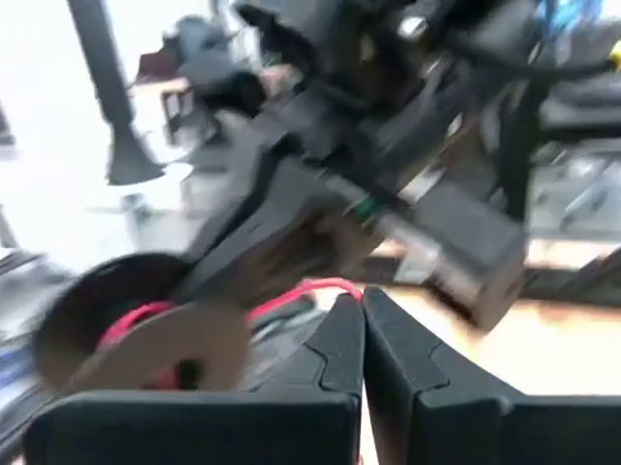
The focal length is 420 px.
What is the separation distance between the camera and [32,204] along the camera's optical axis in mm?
3886

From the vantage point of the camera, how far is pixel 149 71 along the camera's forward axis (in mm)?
3067

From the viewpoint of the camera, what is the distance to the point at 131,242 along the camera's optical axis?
9.621ft

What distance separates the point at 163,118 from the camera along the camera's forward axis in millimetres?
3550

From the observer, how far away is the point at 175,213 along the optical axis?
3355 mm

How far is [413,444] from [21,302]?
2.76 metres

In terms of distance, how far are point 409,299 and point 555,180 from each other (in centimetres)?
286.2

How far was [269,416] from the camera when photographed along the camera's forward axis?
34 mm

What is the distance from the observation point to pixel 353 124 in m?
0.17

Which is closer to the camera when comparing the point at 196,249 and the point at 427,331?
the point at 427,331

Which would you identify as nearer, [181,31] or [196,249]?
[196,249]

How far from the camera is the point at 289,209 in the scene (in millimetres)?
160

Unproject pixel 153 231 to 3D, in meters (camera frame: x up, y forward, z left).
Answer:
(0.005, 3.033, 1.120)

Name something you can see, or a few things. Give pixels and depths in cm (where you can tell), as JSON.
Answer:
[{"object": "red wire", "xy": [277, 300]}, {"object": "reel", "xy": [142, 341], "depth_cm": 14.7}]

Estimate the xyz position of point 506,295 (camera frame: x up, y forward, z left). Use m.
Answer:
(-0.023, 0.152, -0.073)

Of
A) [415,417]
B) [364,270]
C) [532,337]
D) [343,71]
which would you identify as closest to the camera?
[415,417]

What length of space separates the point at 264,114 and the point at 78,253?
10.083ft

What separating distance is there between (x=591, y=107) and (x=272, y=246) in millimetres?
887
